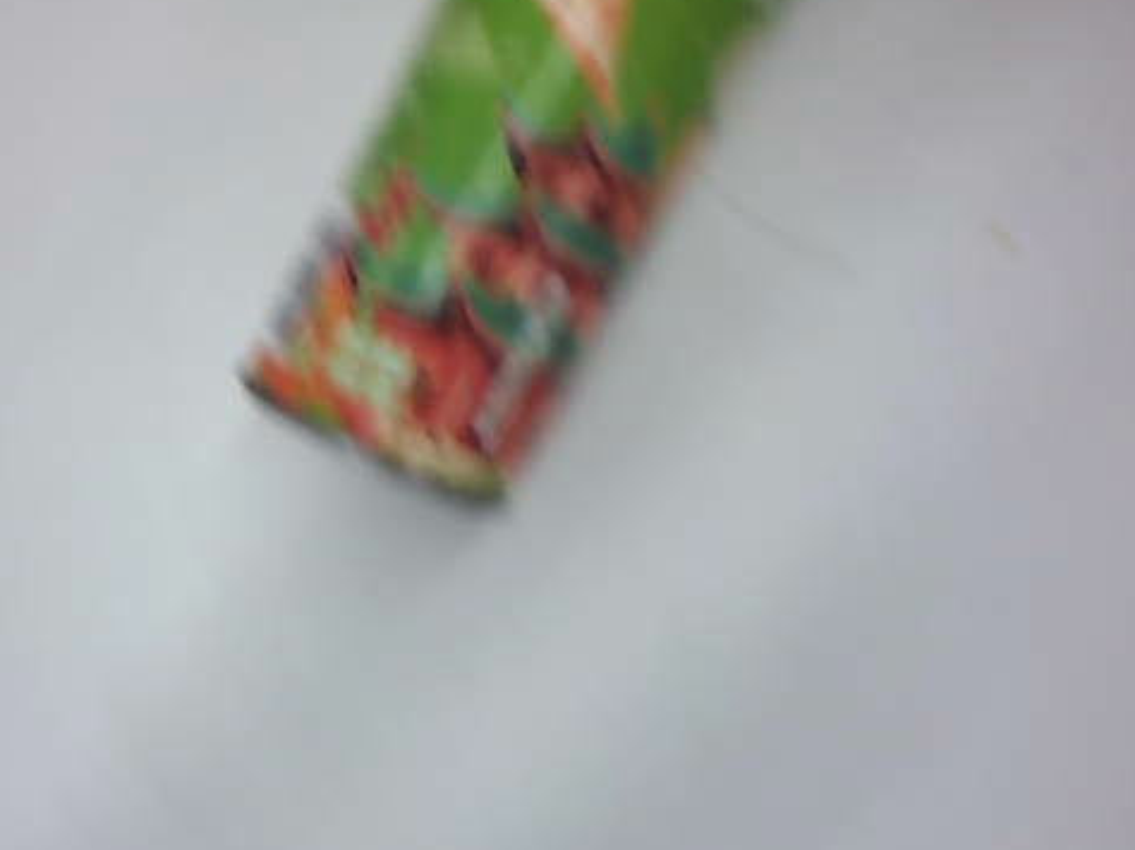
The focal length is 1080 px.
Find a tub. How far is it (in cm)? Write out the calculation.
Pixel: (501, 231)
Edges: (389, 107), (641, 246)
Size in pixels = √((641 - 389)² + (246 - 107)²) = 288 px
Physical size ≈ 5.7 cm
Distance = focal length · physical size / size in pixels = 1080 · 5.7 / 288 = 21.4 cm
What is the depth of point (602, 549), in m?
0.273
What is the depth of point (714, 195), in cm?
26.0
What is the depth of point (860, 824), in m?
0.270
